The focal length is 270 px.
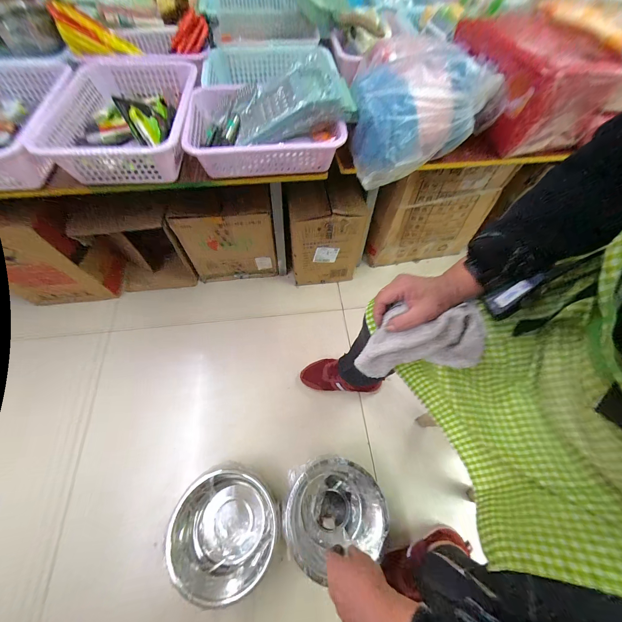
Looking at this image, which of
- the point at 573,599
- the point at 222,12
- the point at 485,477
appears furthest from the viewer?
the point at 222,12

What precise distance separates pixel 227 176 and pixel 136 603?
0.984m

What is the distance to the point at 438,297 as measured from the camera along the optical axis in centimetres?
36.4

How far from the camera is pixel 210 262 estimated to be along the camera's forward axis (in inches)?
35.58

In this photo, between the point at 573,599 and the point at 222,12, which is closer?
the point at 573,599

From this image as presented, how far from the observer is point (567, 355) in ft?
1.053

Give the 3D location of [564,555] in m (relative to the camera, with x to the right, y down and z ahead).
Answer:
(0.267, 0.259, 0.284)

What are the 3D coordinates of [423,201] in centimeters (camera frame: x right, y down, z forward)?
(33.5, -32.8, 80.4)

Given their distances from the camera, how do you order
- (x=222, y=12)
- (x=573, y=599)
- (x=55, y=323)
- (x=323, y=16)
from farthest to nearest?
1. (x=323, y=16)
2. (x=55, y=323)
3. (x=222, y=12)
4. (x=573, y=599)

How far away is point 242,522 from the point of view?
0.649 meters

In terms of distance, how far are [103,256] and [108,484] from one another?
0.673 metres

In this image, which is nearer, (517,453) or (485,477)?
(517,453)

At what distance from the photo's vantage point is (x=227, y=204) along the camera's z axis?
0.698m

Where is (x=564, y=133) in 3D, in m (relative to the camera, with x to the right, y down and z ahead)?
(0.566, -0.395, 0.599)

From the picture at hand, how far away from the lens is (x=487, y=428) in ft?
1.288

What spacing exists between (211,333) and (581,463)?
89.1 cm

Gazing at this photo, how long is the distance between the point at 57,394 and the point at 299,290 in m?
0.862

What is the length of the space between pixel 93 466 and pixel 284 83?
112.1 centimetres

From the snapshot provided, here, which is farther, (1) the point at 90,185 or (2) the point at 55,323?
(2) the point at 55,323

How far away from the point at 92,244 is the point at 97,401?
20.03 inches

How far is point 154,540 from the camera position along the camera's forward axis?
0.667 meters

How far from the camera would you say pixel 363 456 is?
0.722 meters

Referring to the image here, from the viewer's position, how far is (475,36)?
0.676m
